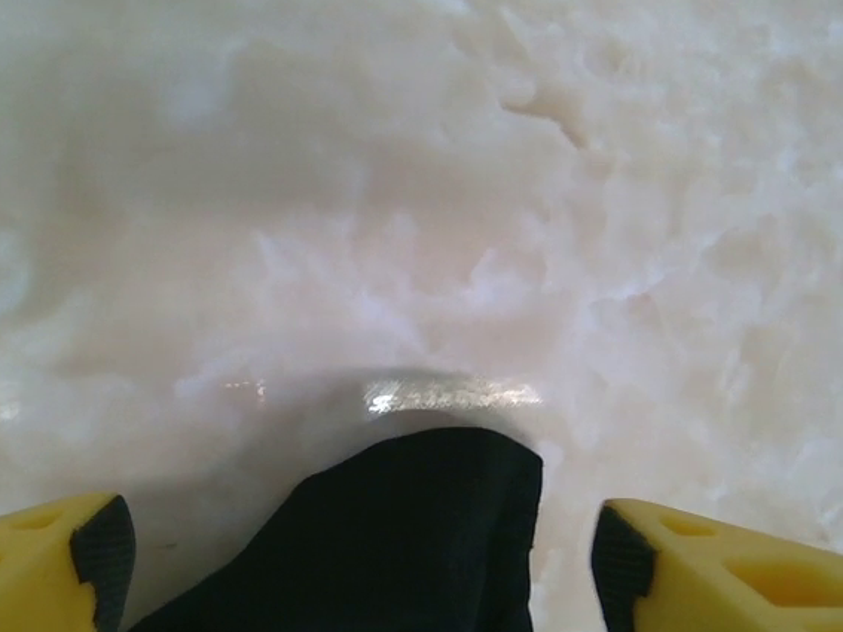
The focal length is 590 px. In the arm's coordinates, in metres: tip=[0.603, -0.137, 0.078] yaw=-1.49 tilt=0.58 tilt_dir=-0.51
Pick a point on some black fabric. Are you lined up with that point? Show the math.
Black fabric: at (391, 559)
Going straight down, the gripper lands at: (285, 452)
Error right in the image ≈ 0.017 m
Error up in the image ≈ -0.018 m
Image right, in the arm's axes = (cos(yaw), sin(yaw)) = (cos(-1.49), sin(-1.49)) = (0.081, -0.997)
Image up, in the arm's axes = (-sin(yaw), cos(yaw)) = (0.997, 0.081)
Move = error right * image right + error up * image up = 0.017 * (0.081, -0.997) + (-0.018) * (0.997, 0.081) = (-0.017, -0.018) m
New position = tip + move = (0.603, -0.137) + (-0.017, -0.018) = (0.586, -0.155) m
Distance to move = sqrt((-0.017)^2 + (-0.018)^2) = 0.025 m
Lined up (within 0.02 m)? 0.025 >= 0.02, so no
